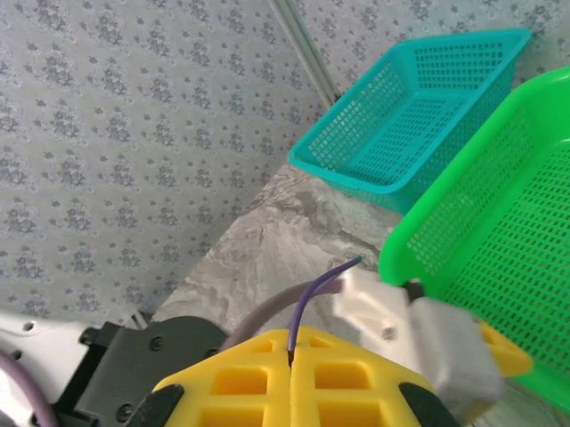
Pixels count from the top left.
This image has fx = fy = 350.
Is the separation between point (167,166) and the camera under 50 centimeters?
No.

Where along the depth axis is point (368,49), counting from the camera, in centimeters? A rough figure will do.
76 centimeters.

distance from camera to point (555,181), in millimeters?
441 millimeters.

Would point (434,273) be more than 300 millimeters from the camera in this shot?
Yes.

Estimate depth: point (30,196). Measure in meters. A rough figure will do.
0.60 meters.

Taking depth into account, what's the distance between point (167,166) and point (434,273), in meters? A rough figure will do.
0.56 meters.

